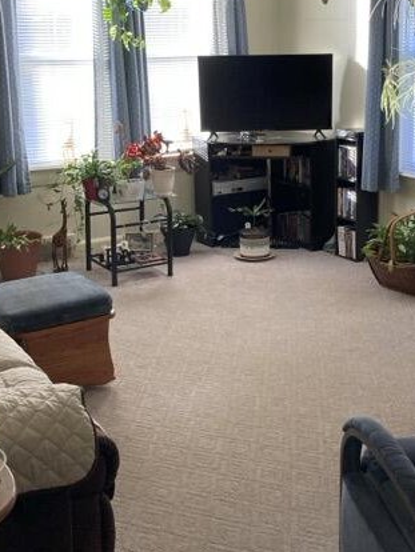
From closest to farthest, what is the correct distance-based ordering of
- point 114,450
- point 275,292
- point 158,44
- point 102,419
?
point 114,450 → point 102,419 → point 275,292 → point 158,44

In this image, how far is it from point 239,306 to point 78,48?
84.8 inches

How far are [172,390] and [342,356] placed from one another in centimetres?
86

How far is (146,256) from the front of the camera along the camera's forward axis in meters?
5.48

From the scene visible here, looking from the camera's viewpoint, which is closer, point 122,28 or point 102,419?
point 102,419

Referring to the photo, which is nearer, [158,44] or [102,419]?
[102,419]

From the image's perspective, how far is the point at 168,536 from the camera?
2.67 m

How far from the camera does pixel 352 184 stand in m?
5.49

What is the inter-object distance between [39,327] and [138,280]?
1793 millimetres

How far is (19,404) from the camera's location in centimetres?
221

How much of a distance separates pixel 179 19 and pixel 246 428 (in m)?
3.59

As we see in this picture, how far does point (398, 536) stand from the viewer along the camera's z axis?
1.92 metres

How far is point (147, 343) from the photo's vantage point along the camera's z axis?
13.9ft

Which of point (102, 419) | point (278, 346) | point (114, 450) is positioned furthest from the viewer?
point (278, 346)

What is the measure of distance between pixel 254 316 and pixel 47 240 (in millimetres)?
1672

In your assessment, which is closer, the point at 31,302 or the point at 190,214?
the point at 31,302

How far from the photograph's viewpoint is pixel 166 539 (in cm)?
266

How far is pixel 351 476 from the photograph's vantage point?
2162 mm

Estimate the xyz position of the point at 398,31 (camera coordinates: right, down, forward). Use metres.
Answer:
(1.20, -1.54, 5.03)

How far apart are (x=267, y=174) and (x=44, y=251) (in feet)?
5.54

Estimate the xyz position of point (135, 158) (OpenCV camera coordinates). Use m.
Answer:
(-0.46, -0.76, 5.34)

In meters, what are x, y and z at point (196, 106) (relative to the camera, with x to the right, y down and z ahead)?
(-0.08, -1.27, 6.14)

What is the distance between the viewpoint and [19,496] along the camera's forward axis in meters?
2.17
